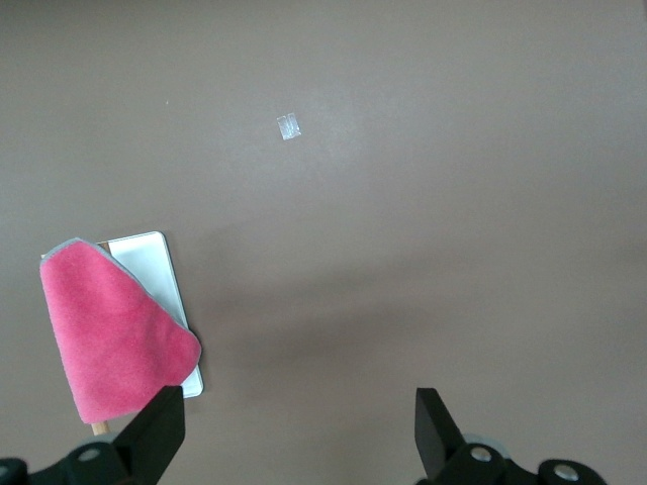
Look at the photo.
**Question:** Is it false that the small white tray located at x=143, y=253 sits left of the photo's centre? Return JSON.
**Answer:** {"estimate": "no"}

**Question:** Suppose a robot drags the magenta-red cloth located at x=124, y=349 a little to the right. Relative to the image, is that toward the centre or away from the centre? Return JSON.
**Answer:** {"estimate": "toward the centre"}

